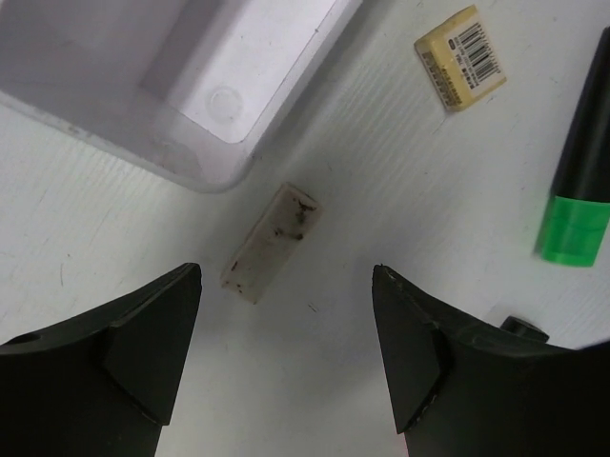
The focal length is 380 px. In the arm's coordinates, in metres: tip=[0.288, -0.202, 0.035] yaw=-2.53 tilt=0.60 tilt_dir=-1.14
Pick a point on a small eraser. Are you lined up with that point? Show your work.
Small eraser: pixel (291, 216)
Spot straight below the gripper: (281, 260)
Error right in the image: about 0.004 m
Error up in the image: about 0.020 m
Image right, in the arm's axes = (cos(yaw), sin(yaw)) = (cos(-2.53), sin(-2.53)) = (-0.819, -0.574)
Image up, in the arm's axes = (-sin(yaw), cos(yaw)) = (0.574, -0.819)
Move = error right * image right + error up * image up = 0.004 * (-0.819, -0.574) + 0.020 * (0.574, -0.819) = (0.008, -0.019) m
New position = tip + move = (0.288, -0.202) + (0.008, -0.019) = (0.296, -0.221) m
Length of the move = sqrt(0.008^2 + (-0.019)^2) = 0.021 m
Lined up (within 0.02 m)? 0.021 >= 0.02, so no
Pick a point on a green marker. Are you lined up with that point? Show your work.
Green marker: pixel (577, 221)
Spot straight below the gripper: (281, 260)
Error right in the image: about 0.134 m
Error up in the image: about 0.013 m
Image right, in the arm's axes = (cos(yaw), sin(yaw)) = (cos(-2.53), sin(-2.53)) = (-0.819, -0.574)
Image up, in the arm's axes = (-sin(yaw), cos(yaw)) = (0.574, -0.819)
Move = error right * image right + error up * image up = 0.134 * (-0.819, -0.574) + 0.013 * (0.574, -0.819) = (-0.102, -0.088) m
New position = tip + move = (0.288, -0.202) + (-0.102, -0.088) = (0.186, -0.290) m
Length of the move = sqrt((-0.102)^2 + (-0.088)^2) = 0.135 m
Lined up (within 0.02 m)? 0.135 >= 0.02, so no
